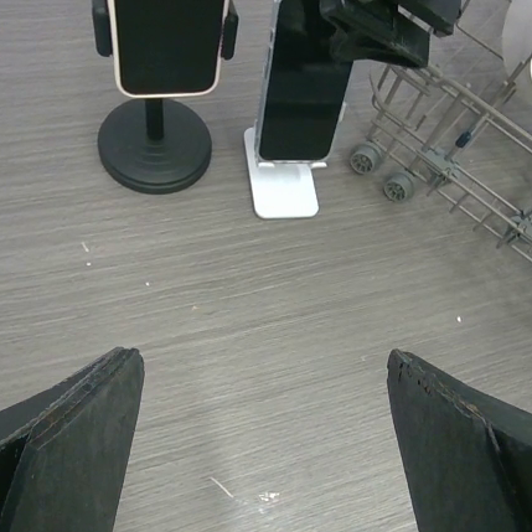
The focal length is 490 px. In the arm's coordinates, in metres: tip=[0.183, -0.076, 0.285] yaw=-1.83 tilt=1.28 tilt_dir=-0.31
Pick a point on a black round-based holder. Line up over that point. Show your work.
Black round-based holder: at (153, 146)
Going straight down, the gripper lands at: (210, 448)
Offset right in the picture ≈ -0.071 m
Offset up in the picture ≈ 0.278 m
Picture right, in the arm's axes = (cos(yaw), sin(yaw)) = (cos(-1.83), sin(-1.83)) = (-0.256, -0.967)
Picture up, in the arm's axes = (-sin(yaw), cos(yaw)) = (0.967, -0.256)
Move = offset right × picture right + offset up × picture up = -0.071 × (-0.256, -0.967) + 0.278 × (0.967, -0.256) = (0.287, -0.003) m
Target = tip + move = (0.183, -0.076) + (0.287, -0.003) = (0.470, -0.079) m
Length of the move = √(0.287² + (-0.003)²) = 0.287 m
Lined up to begin with (within 0.02 m)? 0.287 ≥ 0.02, so no
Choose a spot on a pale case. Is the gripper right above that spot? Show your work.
Pale case: at (165, 40)
Going straight down, the gripper lands at: (210, 448)
Offset right in the picture ≈ -0.052 m
Offset up in the picture ≈ 0.243 m
Picture right, in the arm's axes = (cos(yaw), sin(yaw)) = (cos(-1.83), sin(-1.83)) = (-0.256, -0.967)
Picture up, in the arm's axes = (-sin(yaw), cos(yaw)) = (0.967, -0.256)
Move = offset right × picture right + offset up × picture up = -0.052 × (-0.256, -0.967) + 0.243 × (0.967, -0.256) = (0.248, -0.012) m
Target = tip + move = (0.183, -0.076) + (0.248, -0.012) = (0.431, -0.088) m
Length of the move = √(0.248² + (-0.012)²) = 0.248 m
Lined up (within 0.02 m)? 0.248 ≥ 0.02, so no
